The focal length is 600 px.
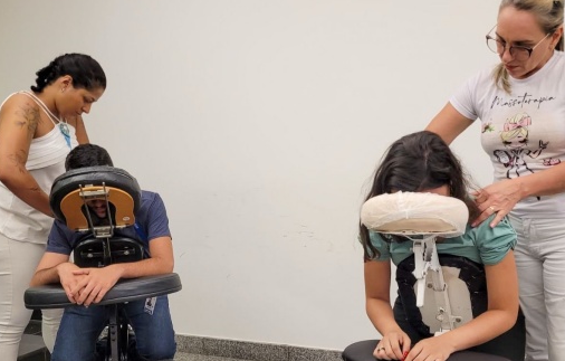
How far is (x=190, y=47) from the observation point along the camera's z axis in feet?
9.11

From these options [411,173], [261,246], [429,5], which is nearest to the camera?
[411,173]

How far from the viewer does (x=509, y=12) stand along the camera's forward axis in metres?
1.29

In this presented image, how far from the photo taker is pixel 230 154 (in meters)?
2.72

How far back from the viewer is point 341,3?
8.00 ft

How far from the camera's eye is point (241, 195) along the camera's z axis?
2715mm

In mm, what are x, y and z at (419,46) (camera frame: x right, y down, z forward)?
(536, -525, 2320)

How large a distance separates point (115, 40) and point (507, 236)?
2.29 meters

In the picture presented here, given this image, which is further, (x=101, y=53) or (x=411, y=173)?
(x=101, y=53)

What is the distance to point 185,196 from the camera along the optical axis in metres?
2.85

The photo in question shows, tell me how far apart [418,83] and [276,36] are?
0.66m

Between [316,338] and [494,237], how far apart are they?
1.52 m

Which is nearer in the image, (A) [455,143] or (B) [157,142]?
(A) [455,143]

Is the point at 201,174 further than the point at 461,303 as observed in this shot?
Yes

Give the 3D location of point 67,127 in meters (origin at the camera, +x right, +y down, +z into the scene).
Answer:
(-0.75, -0.18, 2.13)

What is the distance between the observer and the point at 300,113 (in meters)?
2.56

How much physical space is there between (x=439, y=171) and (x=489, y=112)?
0.36 m

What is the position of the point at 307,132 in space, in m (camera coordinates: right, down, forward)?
(0.11, -0.21, 2.56)

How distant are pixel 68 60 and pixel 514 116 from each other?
1436mm

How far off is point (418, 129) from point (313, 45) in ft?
1.87

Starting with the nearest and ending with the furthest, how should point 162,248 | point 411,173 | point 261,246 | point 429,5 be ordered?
point 411,173, point 162,248, point 429,5, point 261,246

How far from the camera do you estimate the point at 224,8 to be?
2679 millimetres

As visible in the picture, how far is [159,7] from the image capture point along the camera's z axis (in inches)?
111
